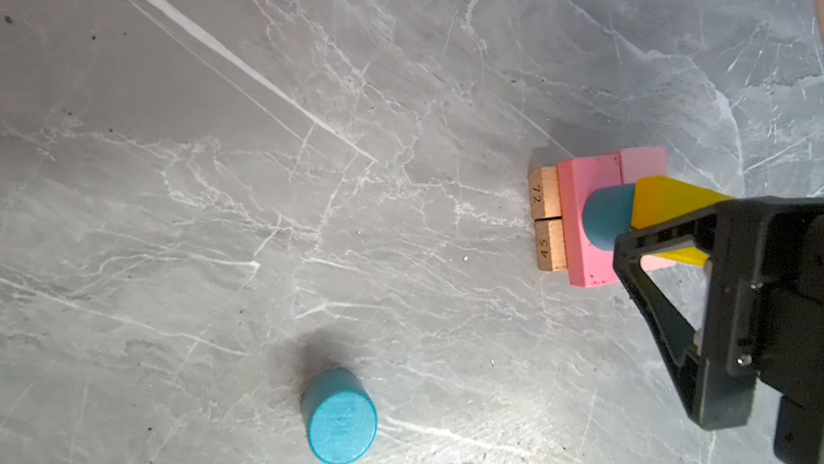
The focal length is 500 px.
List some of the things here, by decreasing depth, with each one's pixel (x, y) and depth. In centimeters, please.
- wooden block: [636, 163]; 25.7 cm
- wooden block: [549, 233]; 25.5 cm
- wooden block: [544, 187]; 25.5 cm
- pink block: [588, 266]; 24.4 cm

